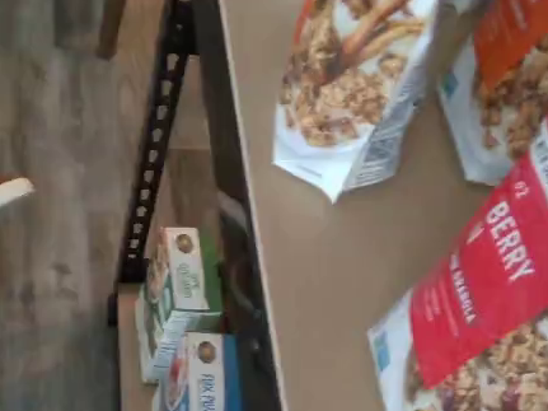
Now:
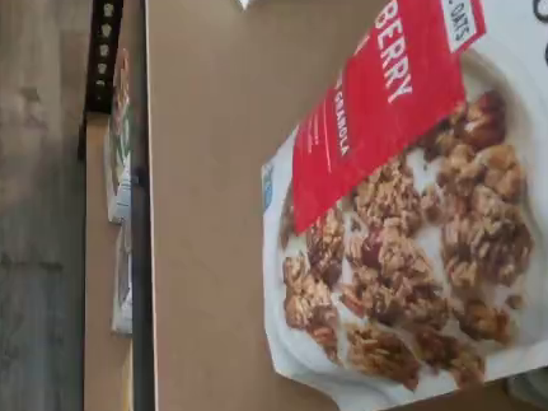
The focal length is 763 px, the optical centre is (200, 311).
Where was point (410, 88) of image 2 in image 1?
[531, 270]
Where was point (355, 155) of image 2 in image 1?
[483, 323]
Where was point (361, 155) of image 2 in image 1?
[490, 323]
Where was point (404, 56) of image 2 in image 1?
[521, 245]
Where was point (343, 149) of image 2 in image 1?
[469, 317]
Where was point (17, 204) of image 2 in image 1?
[51, 370]
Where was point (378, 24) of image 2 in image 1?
[490, 220]
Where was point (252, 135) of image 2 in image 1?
[354, 305]
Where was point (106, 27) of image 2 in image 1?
[141, 209]
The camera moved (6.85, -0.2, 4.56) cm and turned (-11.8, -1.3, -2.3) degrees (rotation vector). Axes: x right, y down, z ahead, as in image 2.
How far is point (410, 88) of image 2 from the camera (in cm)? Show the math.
Match in image 1: (531, 270)
Lens distortion: small
With the camera's turn undone = (531, 270) rotated by (11.8, 1.3, 2.3) degrees = (567, 122)
Parallax in x = 567 - 410 = 157 px
Pixels from centre = 567 - 200 = 367 px
Depth = (focal length * move right - pixels from centre * move ahead) / parallax = (763 * 6.85 - 367 * 4.56) / 157 = (5226.55 - 1673.52) / 157 = 3553.03 / 157 = 22.6 cm
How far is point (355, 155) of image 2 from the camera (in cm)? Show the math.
Match in image 1: (483, 323)
Lens distortion: small
With the camera's turn undone = (483, 323) rotated by (11.8, 1.3, 2.3) degrees = (510, 176)
Parallax in x = 510 - 355 = 155 px
Pixels from centre = 510 - 200 = 310 px
Depth = (focal length * move right - pixels from centre * move ahead) / parallax = (763 * 6.85 - 310 * 4.56) / 155 = (5226.55 - 1413.6) / 155 = 3812.95 / 155 = 24.6 cm
